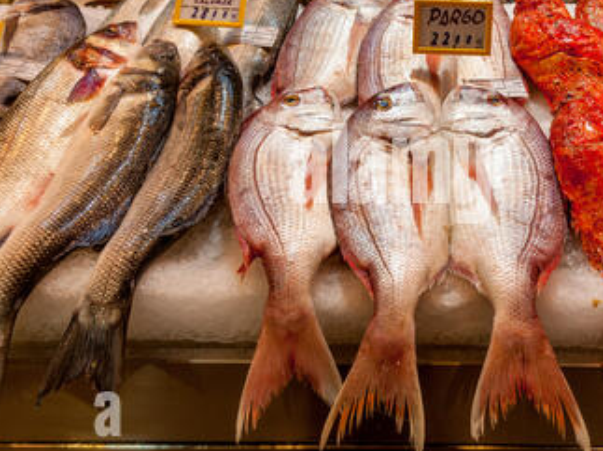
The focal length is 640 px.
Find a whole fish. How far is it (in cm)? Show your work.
Position in the image: (389, 248)
Edges: (396, 427), (400, 84)
Apparent size = sqrt((400 - 396)^2 + (427 - 84)^2) = 343 px
Actual size ≈ 37.9 cm
Depth = focal length * actual size / apparent size = 640 * 37.9 / 343 = 70.7 cm
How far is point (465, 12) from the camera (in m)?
0.807
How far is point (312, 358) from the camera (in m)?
0.612
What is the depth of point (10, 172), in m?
0.762
